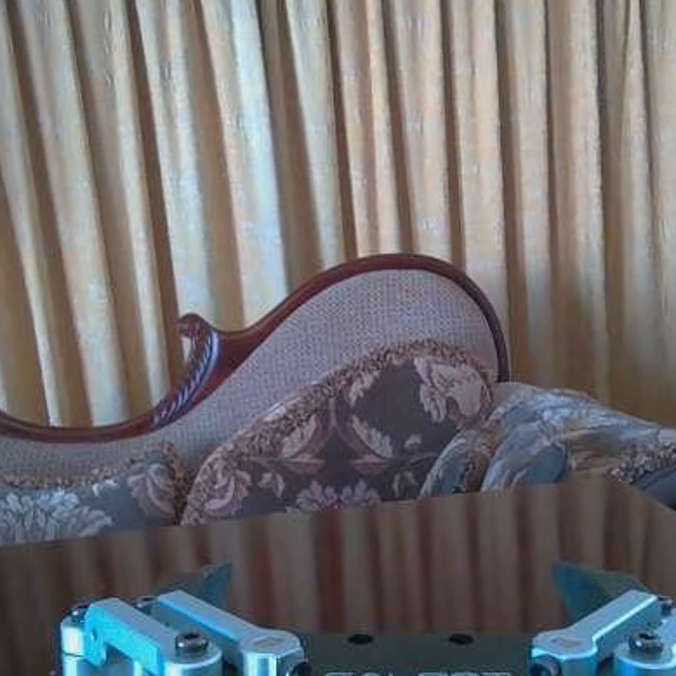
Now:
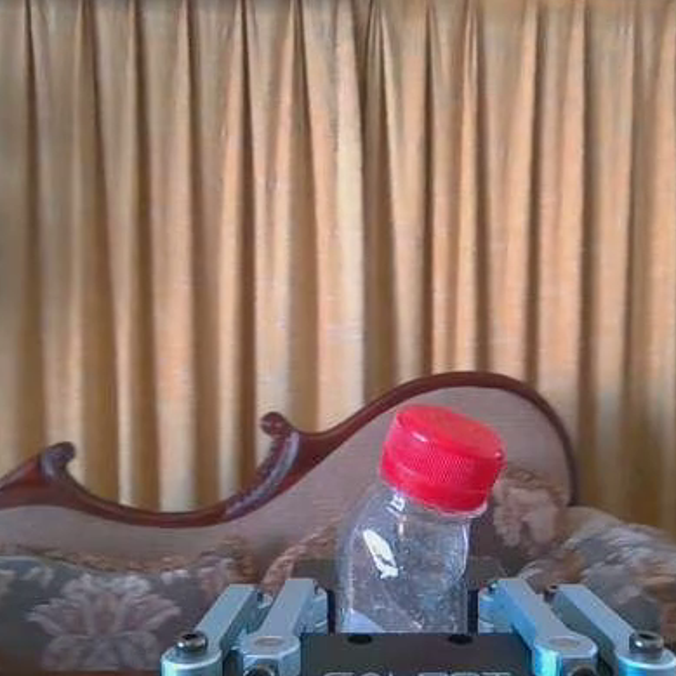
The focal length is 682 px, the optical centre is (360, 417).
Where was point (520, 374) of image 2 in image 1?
[445, 256]
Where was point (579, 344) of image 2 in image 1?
[503, 222]
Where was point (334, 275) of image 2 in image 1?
[244, 168]
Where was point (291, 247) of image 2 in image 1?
[195, 141]
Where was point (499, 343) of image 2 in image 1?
[423, 227]
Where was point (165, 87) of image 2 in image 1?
out of view
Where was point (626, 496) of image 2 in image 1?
[559, 369]
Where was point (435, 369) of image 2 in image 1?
[357, 257]
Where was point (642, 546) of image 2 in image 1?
[563, 407]
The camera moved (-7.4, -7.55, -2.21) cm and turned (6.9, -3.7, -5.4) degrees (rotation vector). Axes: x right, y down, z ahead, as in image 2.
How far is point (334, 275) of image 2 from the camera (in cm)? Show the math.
In image 1: (244, 168)
Lens distortion: small
Corrected for the turn = (244, 168) rotated by (-6.9, 3.7, 5.4) degrees = (311, 252)
Disparity in x = 311 - 334 = -23 px
Pixels from centre = 311 - 360 = -49 px
Depth = (focal length * move right - pixels from centre * move ahead) / disparity = (682 * (-7.4) - (-49) * (-2.21)) / (-23) = (-5046.8 - 108.29) / (-23) = -5155.09 / (-23) = 224.1 cm
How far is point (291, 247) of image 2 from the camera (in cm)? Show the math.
In image 1: (195, 141)
Lens distortion: small
Corrected for the turn = (195, 141) rotated by (-6.9, 3.7, 5.4) degrees = (268, 224)
Disparity in x = 268 - 291 = -23 px
Pixels from centre = 268 - 360 = -92 px
Depth = (focal length * move right - pixels from centre * move ahead) / disparity = (682 * (-7.4) - (-92) * (-2.21)) / (-23) = (-5046.8 - 203.32) / (-23) = -5250.12 / (-23) = 228.3 cm
